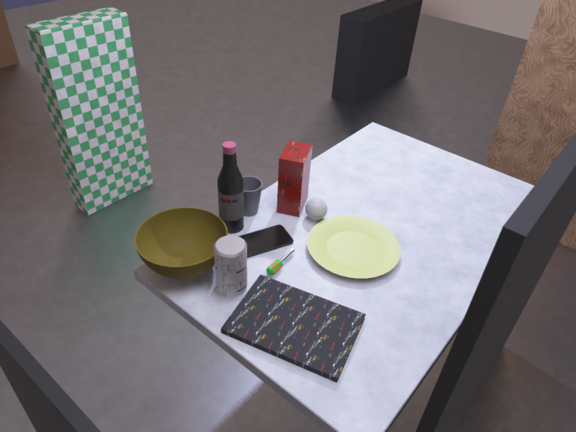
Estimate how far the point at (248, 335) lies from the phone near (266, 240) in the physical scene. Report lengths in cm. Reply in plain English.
It comes to 28.6 cm.
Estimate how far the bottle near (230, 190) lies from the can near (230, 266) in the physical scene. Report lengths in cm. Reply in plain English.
It comes to 21.2 cm.
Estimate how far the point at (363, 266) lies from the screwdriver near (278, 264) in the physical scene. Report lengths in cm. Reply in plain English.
It comes to 19.8 cm.
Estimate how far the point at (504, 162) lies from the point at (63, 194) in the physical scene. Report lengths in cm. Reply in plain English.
It comes to 210.6 cm.
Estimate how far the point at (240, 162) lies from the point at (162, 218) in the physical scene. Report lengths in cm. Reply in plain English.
It comes to 158.5 cm.
